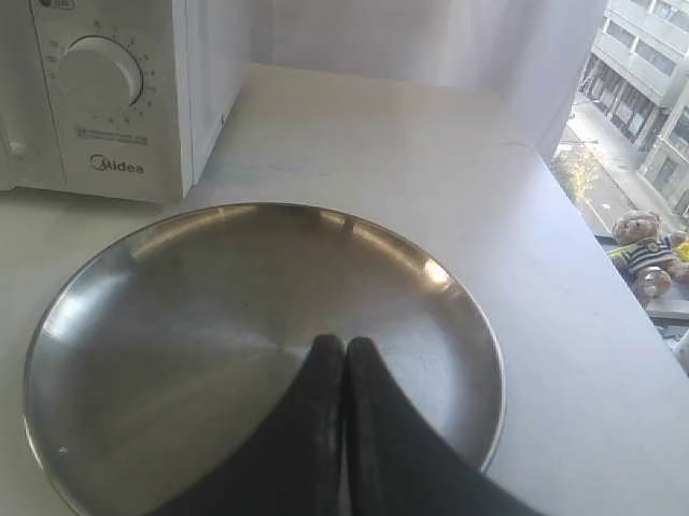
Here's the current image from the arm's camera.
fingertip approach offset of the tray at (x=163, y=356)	16.5 cm
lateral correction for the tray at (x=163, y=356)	left
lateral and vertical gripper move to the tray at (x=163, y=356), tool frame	10.2 cm left and 10.1 cm down
